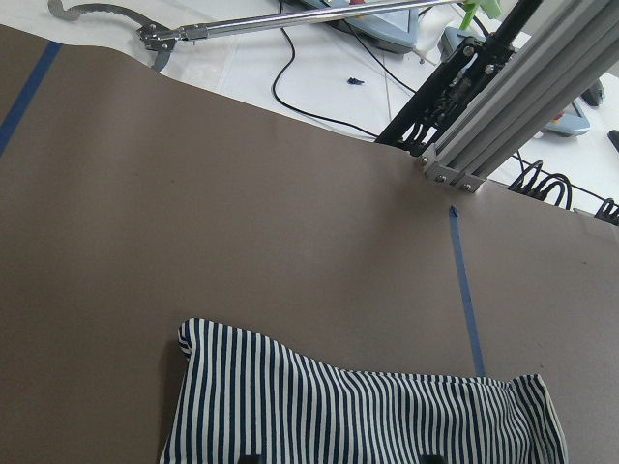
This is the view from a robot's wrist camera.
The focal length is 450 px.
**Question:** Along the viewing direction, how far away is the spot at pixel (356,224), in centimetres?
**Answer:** 41.3

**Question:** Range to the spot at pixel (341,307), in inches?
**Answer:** 14.2

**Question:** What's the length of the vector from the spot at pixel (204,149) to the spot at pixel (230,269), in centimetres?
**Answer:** 11.6

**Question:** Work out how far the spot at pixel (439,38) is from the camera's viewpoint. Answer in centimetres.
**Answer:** 91.2

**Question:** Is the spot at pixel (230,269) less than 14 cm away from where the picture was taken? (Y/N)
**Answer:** N

